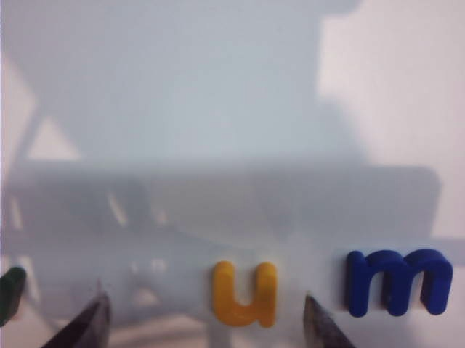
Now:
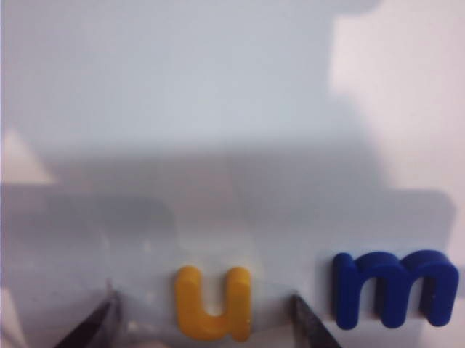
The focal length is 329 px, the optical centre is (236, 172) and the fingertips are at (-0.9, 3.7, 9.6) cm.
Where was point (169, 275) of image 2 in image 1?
[208, 269]
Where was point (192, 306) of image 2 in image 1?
[227, 295]
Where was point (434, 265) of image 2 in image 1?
[432, 261]
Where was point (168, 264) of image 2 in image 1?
[208, 260]
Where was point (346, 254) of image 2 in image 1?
[358, 251]
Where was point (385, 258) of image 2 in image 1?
[391, 255]
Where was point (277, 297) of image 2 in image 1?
[298, 289]
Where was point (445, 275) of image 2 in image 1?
[442, 270]
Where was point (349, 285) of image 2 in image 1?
[360, 279]
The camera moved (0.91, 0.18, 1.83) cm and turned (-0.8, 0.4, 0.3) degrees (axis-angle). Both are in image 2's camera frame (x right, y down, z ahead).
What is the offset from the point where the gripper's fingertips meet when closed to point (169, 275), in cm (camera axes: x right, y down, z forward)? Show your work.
Same point in image 1: (208, 269)
Lens distortion: small
Without the rotation = (208, 269) rotated by (0.8, -0.4, -0.3) degrees = (206, 264)
Parallax in x = 206 - 169 = 37 px
Pixels from centre = 206 - 236 = -30 px
Depth = (focal length * move right - pixels from centre * move ahead) / parallax = (329 * 0.91 - (-30) * 1.83) / 37 = (299.39 - (-54.9)) / 37 = 354.29 / 37 = 9.6 cm
Right of the camera = (x - centre x) * depth / focal length = (169 - 236) * 9.6 / 329 = -2.0 cm
Down from the camera = (y - centre y) * depth / focal length = (275 - 172) * 9.6 / 329 = 3.0 cm
Offset = (right, down, depth) - fingertips = (-2.0, 3.0, 9.6) - (-0.9, 3.7, 9.6) = (-1.1, -0.7, 0.0) cm
Between the fingers? yes
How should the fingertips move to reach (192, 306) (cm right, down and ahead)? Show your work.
Same point in image 1: (227, 295)
Lens distortion: small
Without the rotation = (227, 295) rotated by (0.8, -0.4, -0.3) degrees = (225, 290)
Parallax in x = 225 - 192 = 33 px
Pixels from centre = 225 - 236 = -11 px
Depth = (focal length * move right - pixels from centre * move ahead) / parallax = (329 * 0.91 - (-11) * 1.83) / 33 = (299.39 - (-20.13)) / 33 = 319.52 / 33 = 9.7 cm
Right of the camera = (x - centre x) * depth / focal length = (192 - 236) * 9.7 / 329 = -1.3 cm
Down from the camera = (y - centre y) * depth / focal length = (306 - 172) * 9.7 / 329 = 4.0 cm
Offset = (right, down, depth) - fingertips = (-1.3, 4.0, 9.7) - (-0.9, 3.7, 9.6) = (-0.4, 0.3, 0.1) cm
Between the fingers? yes
